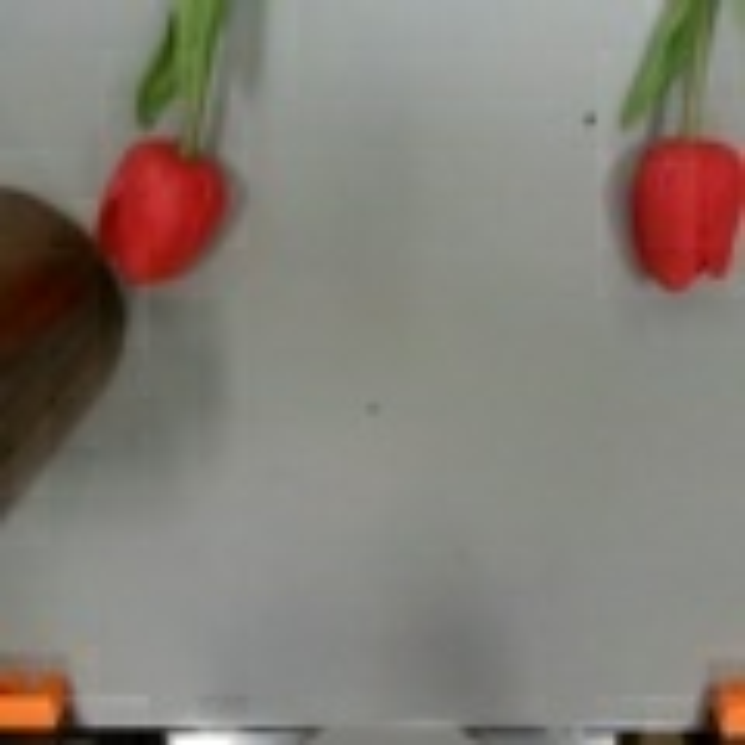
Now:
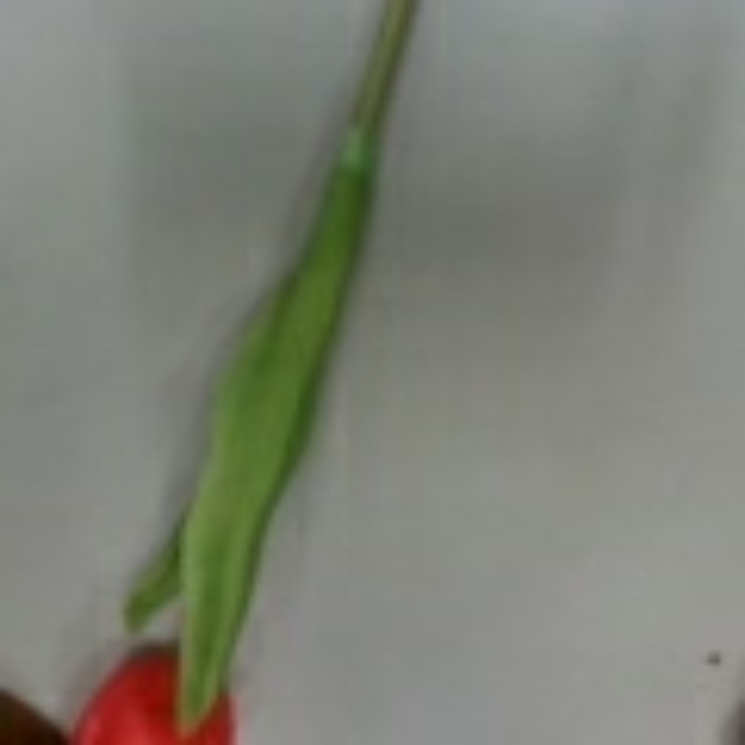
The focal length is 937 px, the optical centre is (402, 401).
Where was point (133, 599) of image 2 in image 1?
[143, 94]
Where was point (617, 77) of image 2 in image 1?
out of view
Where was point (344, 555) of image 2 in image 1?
[301, 42]
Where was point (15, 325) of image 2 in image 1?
out of view
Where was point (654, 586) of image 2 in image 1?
[539, 47]
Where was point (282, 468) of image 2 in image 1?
out of view
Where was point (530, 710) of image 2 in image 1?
[458, 185]
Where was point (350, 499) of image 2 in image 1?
out of view
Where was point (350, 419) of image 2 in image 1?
out of view
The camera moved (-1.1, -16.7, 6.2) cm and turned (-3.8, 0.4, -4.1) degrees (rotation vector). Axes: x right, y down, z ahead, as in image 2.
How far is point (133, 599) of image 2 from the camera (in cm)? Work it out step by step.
In image 1: (143, 94)
Lens distortion: small
Corrected for the turn = (143, 94) rotated by (3.8, -0.4, 4.1) degrees = (155, 4)
Disparity in y = 4 − 599 = -595 px
Pixels from centre = 4 − 401 = -397 px
Depth = (focal length × move down − pixels from centre × move ahead) / disparity = (937 × (-16.7) − (-397) × 6.2) / (-595) = (-15647.9 − (-2461.4)) / (-595) = -13186.5 / (-595) = 22.2 cm
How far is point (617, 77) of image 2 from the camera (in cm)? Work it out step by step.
In image 1: out of view, so can't triangulate
Depth by eye ≈ 17.3 cm
